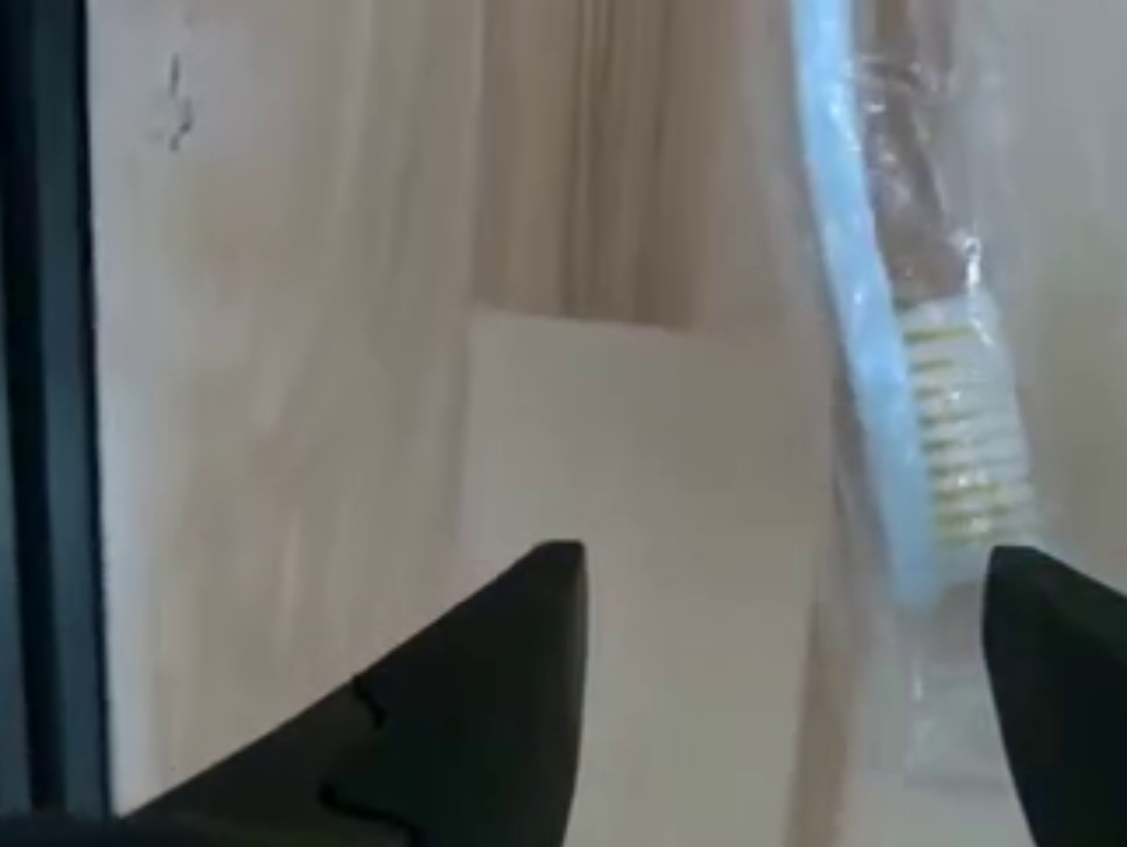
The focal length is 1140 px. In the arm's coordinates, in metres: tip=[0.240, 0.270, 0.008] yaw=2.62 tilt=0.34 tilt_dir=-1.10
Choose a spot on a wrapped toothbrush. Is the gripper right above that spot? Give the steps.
Wrapped toothbrush: pixel (908, 288)
Going straight down, the gripper lands at: (822, 533)
Gap right in the image ≈ 0.009 m
Gap up in the image ≈ 0.027 m
Image right, in the arm's axes = (cos(yaw), sin(yaw)) = (cos(2.62), sin(2.62)) = (-0.867, 0.498)
Image up, in the arm's axes = (-sin(yaw), cos(yaw)) = (-0.498, -0.867)
Move = gap right × image right + gap up × image up = 0.009 × (-0.867, 0.498) + 0.027 × (-0.498, -0.867) = (-0.021, -0.019) m
New position = tip + move = (0.240, 0.270) + (-0.021, -0.019) = (0.219, 0.251) m
Distance to move = √((-0.021)² + (-0.019)²) = 0.028 m
Lined up (within 0.02 m)? 0.028 ≥ 0.02, so no
